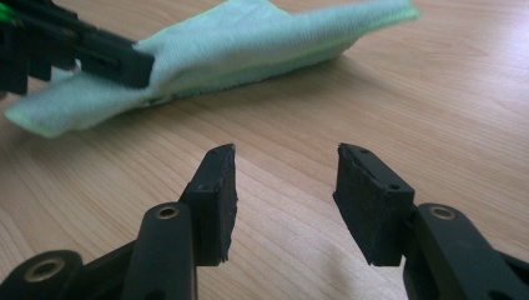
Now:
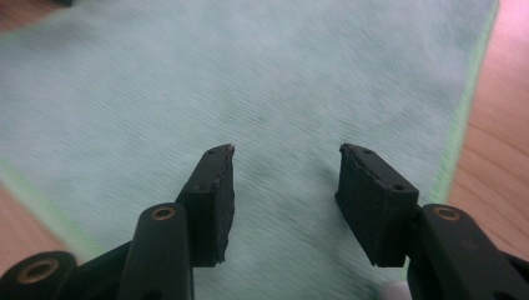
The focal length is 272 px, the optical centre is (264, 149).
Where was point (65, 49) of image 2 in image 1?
[84, 140]
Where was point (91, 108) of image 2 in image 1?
[98, 190]
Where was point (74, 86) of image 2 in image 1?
[87, 172]
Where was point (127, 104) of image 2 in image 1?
[125, 186]
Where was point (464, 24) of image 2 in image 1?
[405, 100]
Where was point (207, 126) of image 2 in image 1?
hidden
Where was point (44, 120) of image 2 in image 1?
[63, 202]
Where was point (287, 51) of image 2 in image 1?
[253, 134]
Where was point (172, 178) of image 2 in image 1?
hidden
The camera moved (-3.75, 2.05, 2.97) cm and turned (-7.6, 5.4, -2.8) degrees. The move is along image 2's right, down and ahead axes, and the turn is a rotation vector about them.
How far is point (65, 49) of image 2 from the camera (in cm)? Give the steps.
In image 1: (84, 140)
Lens distortion: small
Corrected for the turn = (84, 140) rotated by (7.6, -5.4, 2.8) degrees = (43, 91)
Parallax in y = 91 − 49 = 42 px
Pixels from centre = 91 − 149 = -58 px
Depth = (focal length × move down − pixels from centre × move ahead) ÷ parallax = (272 × 2.05 − (-58) × 2.97) ÷ 42 = (557.6 − (-172.26)) ÷ 42 = 729.86 ÷ 42 = 17.4 cm
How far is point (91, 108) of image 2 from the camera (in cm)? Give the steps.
In image 1: (98, 190)
Lens distortion: small
Corrected for the turn = (98, 190) rotated by (7.6, -5.4, 2.8) degrees = (61, 146)
Parallax in y = 146 − 108 = 38 px
Pixels from centre = 146 − 149 = -3 px
Depth = (focal length × move down − pixels from centre × move ahead) ÷ parallax = (272 × 2.05 − (-3) × 2.97) ÷ 38 = (557.6 − (-8.91)) ÷ 38 = 566.51 ÷ 38 = 14.9 cm
